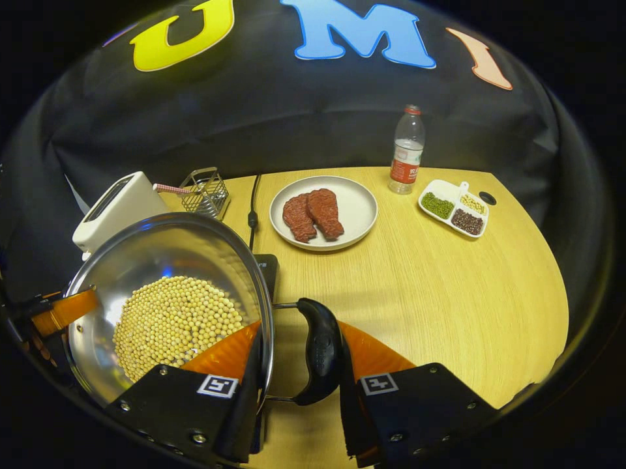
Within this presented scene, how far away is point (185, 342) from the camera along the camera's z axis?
0.148 meters

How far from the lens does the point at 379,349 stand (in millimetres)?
93

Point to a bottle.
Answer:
[406,150]

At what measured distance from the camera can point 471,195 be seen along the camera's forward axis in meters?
0.395

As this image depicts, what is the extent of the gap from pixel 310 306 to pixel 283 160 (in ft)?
1.608

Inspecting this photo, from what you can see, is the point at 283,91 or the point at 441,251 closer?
the point at 441,251

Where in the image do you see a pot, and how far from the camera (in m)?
(169, 255), 0.198 m

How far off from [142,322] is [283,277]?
0.756 feet

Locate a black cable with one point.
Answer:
(252,213)

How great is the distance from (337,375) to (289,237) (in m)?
0.303

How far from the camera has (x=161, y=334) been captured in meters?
0.151

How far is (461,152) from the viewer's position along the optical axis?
1.503ft

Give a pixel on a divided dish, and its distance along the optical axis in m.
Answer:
(456, 208), 0.374 m

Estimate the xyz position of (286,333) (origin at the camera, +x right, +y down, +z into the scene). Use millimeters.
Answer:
(-34, 157, 259)

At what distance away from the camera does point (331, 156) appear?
521 mm

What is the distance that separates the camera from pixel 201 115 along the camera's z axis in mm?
378

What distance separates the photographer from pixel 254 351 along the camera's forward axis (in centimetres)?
9.1

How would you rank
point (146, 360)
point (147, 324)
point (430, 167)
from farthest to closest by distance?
point (430, 167)
point (147, 324)
point (146, 360)

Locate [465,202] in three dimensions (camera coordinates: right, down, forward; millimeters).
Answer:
(357, -86, 387)

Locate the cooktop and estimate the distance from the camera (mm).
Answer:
[267,266], 288 mm

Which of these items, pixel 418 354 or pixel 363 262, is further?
pixel 363 262

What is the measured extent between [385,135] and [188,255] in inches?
20.85
